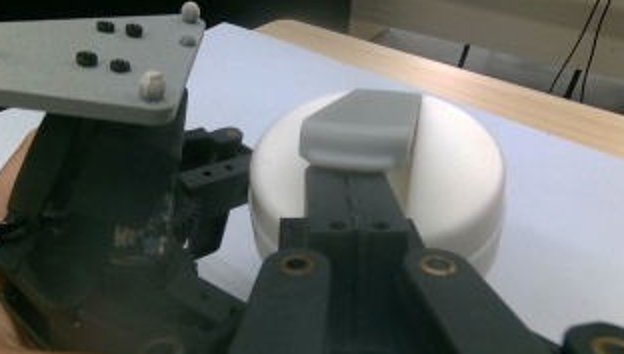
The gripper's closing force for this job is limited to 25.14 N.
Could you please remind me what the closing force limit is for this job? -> The closing force limit for this job is 25.14 N.
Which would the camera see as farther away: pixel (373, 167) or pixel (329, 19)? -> pixel (329, 19)
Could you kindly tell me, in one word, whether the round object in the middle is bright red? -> White
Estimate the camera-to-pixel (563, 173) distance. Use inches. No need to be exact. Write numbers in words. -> twelve inches
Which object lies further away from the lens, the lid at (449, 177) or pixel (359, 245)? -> the lid at (449, 177)
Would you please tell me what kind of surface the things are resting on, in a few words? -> A table with a pale covering
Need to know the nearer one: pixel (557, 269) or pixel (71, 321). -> pixel (71, 321)
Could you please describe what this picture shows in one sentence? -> A dark robotic gripper is at a round white object with a grey piece on top, while another dark mechanism with a grey plate stands at the left.
